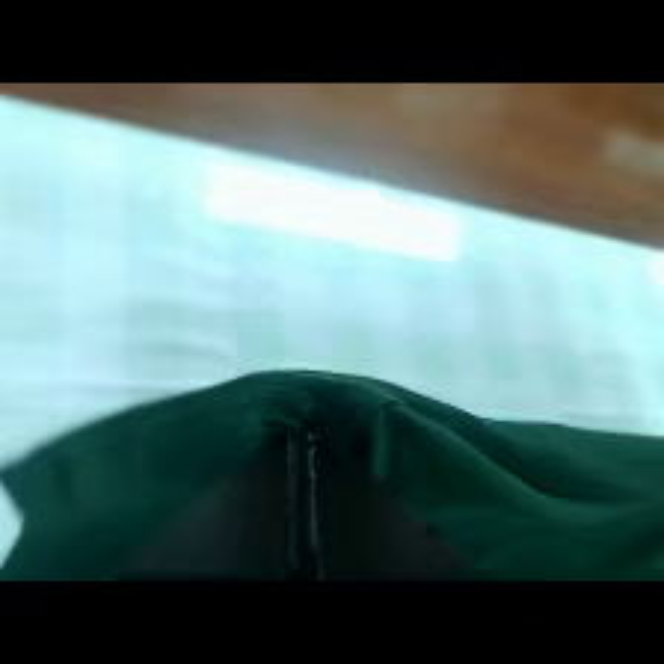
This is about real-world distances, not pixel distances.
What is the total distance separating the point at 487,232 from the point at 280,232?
21.9 centimetres

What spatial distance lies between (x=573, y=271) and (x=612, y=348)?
82 millimetres

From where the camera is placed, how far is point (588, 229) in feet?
2.386

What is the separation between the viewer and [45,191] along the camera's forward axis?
45.0cm

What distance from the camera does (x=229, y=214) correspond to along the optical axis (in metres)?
0.512

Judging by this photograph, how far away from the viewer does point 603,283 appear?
706 mm

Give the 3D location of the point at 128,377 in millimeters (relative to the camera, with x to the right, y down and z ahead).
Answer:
(-110, 21, 434)

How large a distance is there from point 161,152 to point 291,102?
0.357 feet

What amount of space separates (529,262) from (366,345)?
8.69 inches

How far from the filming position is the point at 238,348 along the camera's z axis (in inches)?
18.86

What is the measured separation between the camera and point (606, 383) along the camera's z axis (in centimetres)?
66.0

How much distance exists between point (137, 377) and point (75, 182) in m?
0.137

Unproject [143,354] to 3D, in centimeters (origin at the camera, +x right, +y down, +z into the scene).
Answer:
(-10.3, 0.7, 44.4)

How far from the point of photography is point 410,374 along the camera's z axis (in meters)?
0.545

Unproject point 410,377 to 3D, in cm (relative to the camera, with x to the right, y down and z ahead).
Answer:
(7.7, 2.6, 54.5)

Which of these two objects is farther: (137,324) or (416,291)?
(416,291)

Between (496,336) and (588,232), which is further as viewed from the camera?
(588,232)

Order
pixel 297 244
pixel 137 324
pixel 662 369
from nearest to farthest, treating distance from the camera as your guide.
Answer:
1. pixel 137 324
2. pixel 297 244
3. pixel 662 369

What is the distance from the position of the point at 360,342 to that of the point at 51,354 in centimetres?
22.0

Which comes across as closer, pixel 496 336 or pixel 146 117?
pixel 146 117

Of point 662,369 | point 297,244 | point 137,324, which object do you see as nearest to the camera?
point 137,324

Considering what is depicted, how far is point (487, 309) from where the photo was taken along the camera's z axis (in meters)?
0.611

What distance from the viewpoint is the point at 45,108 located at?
47.1 cm
